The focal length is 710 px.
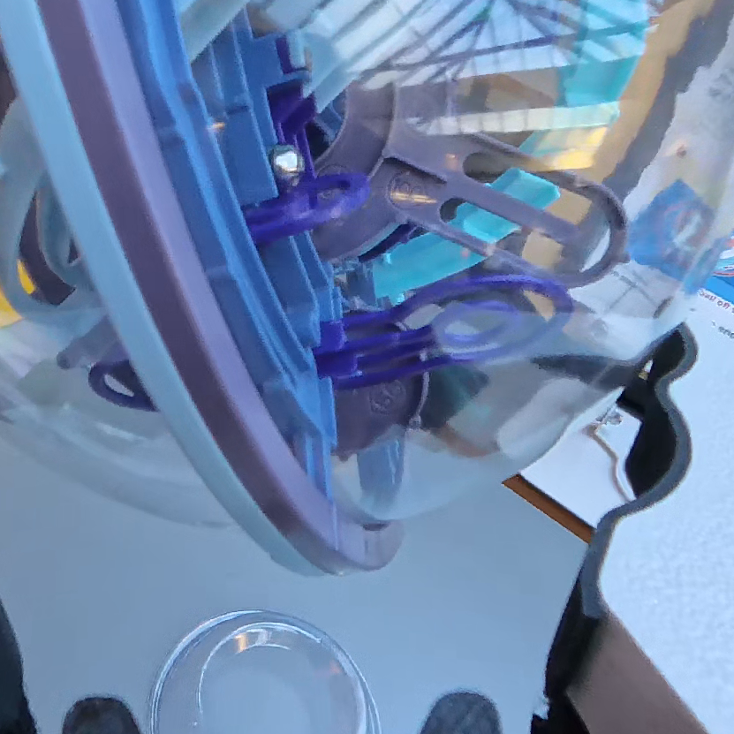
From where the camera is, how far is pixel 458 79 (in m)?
0.081

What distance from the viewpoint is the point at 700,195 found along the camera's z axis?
9.8 cm

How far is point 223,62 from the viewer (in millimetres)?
72

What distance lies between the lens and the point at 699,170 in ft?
0.318

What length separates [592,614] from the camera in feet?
0.240

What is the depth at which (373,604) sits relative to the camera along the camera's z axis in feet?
1.375
